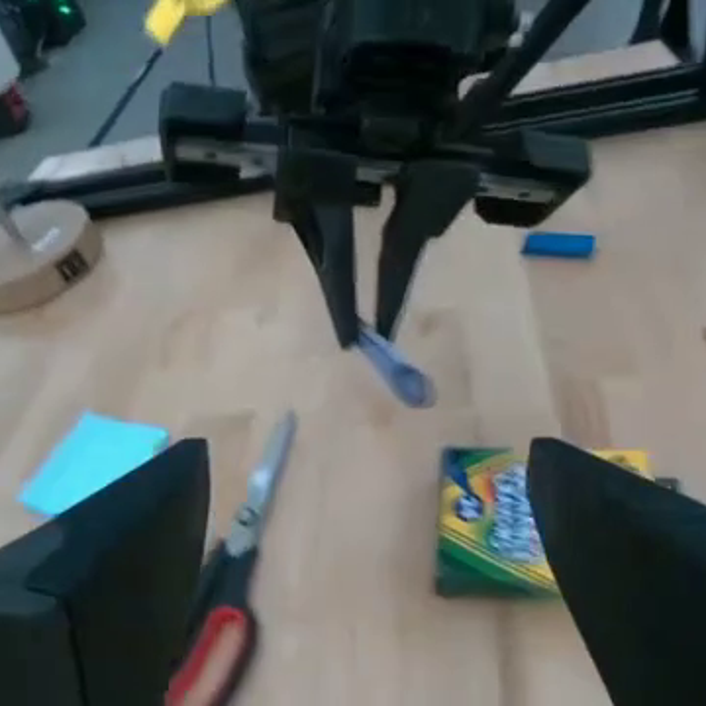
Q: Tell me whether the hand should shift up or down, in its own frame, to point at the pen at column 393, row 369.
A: down
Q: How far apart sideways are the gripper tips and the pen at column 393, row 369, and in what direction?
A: 2.0 cm right
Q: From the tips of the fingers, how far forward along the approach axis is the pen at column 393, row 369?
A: 13.6 cm
